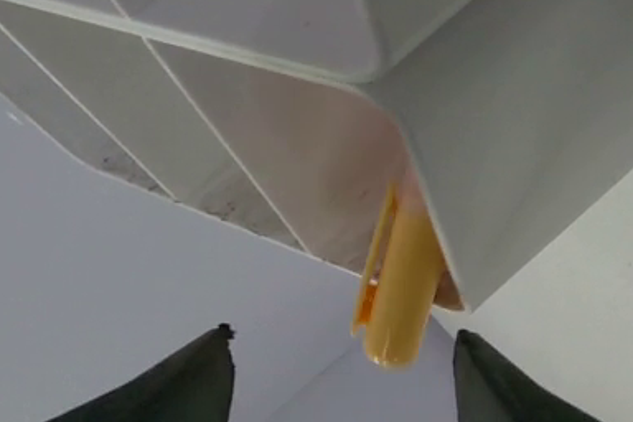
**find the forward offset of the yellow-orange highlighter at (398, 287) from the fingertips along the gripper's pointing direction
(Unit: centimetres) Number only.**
1.4

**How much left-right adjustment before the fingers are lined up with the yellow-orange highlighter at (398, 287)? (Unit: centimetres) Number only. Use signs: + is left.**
-1.3

